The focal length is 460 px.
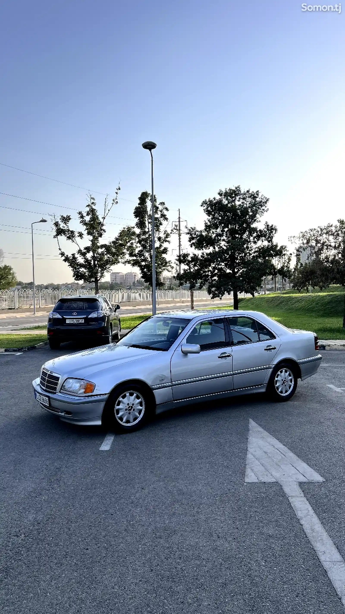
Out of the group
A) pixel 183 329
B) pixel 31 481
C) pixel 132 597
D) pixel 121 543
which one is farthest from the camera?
pixel 183 329

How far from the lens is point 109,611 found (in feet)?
8.30

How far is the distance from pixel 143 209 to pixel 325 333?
47.7 feet

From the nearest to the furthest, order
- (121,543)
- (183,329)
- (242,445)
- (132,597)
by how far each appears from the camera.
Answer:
1. (132,597)
2. (121,543)
3. (242,445)
4. (183,329)

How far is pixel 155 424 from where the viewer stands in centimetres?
620

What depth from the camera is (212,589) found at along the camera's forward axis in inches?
107

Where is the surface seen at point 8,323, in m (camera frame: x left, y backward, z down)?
(10.64, -30.12, 1.05)

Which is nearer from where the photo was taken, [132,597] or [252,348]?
[132,597]

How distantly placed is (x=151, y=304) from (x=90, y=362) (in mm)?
59068

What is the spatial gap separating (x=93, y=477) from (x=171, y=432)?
161cm

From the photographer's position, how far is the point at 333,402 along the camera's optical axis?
7.43 m

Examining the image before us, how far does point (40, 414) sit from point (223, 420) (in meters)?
2.68

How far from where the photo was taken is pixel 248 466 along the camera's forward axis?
4652mm

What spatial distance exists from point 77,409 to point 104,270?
64.4 feet

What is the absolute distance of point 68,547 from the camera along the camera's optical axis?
3178 mm

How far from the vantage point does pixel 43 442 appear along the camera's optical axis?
18.2 ft

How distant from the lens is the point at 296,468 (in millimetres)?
4594

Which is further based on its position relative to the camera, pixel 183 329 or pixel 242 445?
pixel 183 329

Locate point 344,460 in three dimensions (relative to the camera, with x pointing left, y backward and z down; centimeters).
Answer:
(-178, -481, 159)

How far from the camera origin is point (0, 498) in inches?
157

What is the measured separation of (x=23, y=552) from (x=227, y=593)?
55.2 inches

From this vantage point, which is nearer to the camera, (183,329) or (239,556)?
(239,556)

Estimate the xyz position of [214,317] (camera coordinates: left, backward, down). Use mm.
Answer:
(-629, -6969, 154)
